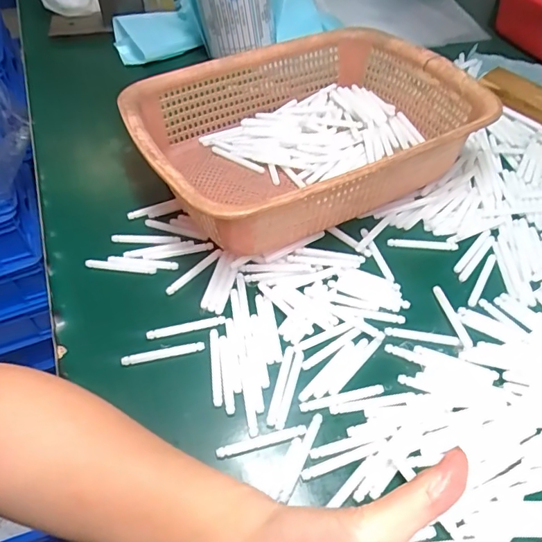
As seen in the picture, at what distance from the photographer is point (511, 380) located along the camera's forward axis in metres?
0.326

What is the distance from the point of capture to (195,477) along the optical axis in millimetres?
243

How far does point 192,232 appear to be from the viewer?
1.364 ft

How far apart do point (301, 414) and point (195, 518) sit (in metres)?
0.108

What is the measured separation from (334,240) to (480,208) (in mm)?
135

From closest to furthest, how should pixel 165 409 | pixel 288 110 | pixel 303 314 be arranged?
pixel 165 409 → pixel 303 314 → pixel 288 110

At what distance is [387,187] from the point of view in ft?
1.286

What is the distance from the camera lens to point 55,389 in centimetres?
28.4

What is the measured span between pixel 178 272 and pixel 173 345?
0.065 metres

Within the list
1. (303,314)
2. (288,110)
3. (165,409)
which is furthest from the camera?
(288,110)

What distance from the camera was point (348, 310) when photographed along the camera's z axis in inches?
14.35

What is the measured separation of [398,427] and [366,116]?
1.034 ft

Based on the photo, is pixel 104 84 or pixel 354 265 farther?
pixel 104 84

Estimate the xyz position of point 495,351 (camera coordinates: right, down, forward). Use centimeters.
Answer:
(15.8, 5.7, 34.1)

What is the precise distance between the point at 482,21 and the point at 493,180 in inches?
16.87

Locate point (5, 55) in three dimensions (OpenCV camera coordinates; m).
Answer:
(-0.464, -0.377, 0.843)

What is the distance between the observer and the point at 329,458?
29.9cm

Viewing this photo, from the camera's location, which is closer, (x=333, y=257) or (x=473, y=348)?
(x=473, y=348)

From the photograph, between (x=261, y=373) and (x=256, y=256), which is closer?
(x=261, y=373)

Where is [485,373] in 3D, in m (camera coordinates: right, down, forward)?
(0.147, 0.070, 0.331)

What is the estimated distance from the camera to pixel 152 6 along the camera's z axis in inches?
24.24

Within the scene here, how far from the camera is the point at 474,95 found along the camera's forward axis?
1.356 ft

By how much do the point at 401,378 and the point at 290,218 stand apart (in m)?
0.138
